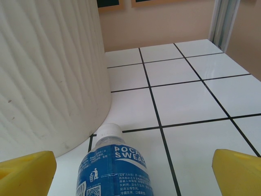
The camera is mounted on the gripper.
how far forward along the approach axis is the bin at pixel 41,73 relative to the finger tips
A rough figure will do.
~61 millimeters
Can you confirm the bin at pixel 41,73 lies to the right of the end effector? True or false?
false
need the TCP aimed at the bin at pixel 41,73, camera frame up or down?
up
